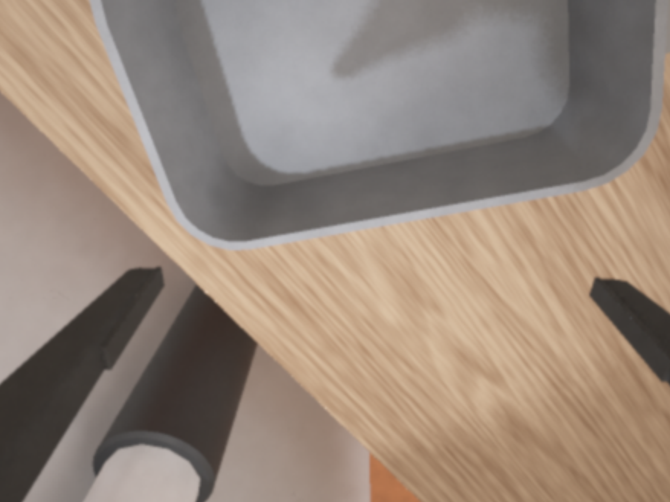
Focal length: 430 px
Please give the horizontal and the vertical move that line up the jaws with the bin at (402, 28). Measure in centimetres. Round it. right by 2, up by 5
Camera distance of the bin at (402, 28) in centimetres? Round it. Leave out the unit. 21
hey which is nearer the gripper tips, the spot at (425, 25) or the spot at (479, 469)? spot at (425, 25)
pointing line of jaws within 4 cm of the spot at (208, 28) no
